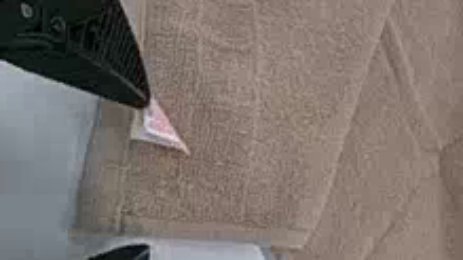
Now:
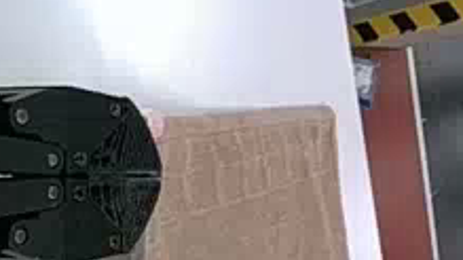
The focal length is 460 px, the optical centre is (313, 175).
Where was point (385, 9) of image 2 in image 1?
out of view
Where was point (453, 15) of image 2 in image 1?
out of view
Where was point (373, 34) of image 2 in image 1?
out of view
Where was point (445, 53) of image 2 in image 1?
out of view
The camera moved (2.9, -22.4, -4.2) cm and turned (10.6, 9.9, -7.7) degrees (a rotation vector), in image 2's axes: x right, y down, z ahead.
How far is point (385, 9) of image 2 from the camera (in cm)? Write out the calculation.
Match in image 1: out of view, so can't triangulate
Depth by eye ≈ 204.7 cm
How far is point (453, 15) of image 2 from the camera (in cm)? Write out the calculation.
Match in image 1: out of view, so can't triangulate
Depth by eye ≈ 192.4 cm
